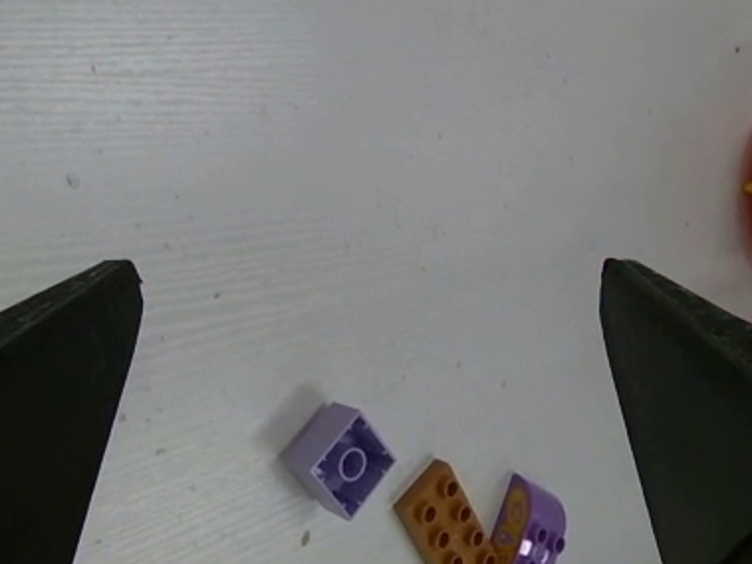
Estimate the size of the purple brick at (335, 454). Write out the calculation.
Actual size ~ 3.8 cm
Edges: (303, 427), (374, 488)
Size in the image = sqrt((374 - 303)**2 + (488 - 427)**2) = 94 px
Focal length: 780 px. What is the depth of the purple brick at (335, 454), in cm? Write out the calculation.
Distance from the camera = focal length * actual size / size in the image = 780 * 3.8 / 94 = 31.5 cm
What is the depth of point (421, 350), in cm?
36.2
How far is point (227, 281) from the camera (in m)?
0.300
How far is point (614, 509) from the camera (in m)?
0.455
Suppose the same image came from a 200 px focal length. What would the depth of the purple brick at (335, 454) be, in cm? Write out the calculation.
Distance from the camera = focal length * actual size / size in the image = 200 * 3.8 / 94 = 8.1 cm
